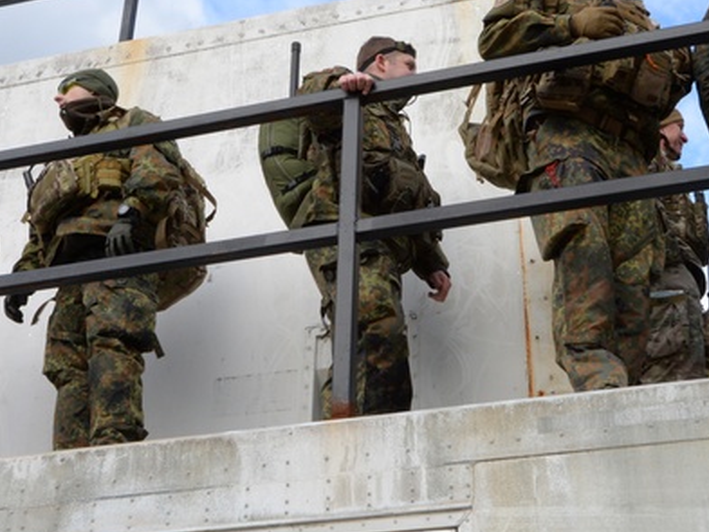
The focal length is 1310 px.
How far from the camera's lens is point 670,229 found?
17.5 ft

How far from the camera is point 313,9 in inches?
250

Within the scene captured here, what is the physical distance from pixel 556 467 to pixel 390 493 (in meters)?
0.37

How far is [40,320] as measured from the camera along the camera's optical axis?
19.1 feet

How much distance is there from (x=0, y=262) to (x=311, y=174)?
1943 mm

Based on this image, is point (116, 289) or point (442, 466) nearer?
point (442, 466)

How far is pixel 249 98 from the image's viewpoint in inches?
244

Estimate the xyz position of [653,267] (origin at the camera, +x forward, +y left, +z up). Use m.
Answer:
(4.11, -0.94, -0.01)

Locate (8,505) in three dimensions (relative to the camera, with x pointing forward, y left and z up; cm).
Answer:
(320, 82, -57)

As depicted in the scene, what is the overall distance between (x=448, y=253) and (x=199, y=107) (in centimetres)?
161

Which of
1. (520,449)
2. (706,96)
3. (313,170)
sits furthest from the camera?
(313,170)

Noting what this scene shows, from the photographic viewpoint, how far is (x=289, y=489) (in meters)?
3.01

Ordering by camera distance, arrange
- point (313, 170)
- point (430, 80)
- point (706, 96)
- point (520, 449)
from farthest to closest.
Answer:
point (313, 170)
point (706, 96)
point (430, 80)
point (520, 449)

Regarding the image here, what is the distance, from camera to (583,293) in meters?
3.74

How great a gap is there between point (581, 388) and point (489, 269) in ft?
5.53

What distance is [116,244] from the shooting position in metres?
4.68

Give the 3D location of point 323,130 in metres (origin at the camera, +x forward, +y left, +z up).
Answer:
(5.01, 0.12, 0.52)

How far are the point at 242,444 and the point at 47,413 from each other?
272 cm

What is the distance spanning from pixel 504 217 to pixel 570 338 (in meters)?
0.61

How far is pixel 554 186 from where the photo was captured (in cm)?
406

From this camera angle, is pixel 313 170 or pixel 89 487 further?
pixel 313 170

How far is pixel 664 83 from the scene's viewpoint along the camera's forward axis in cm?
417

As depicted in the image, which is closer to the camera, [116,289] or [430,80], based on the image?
[430,80]
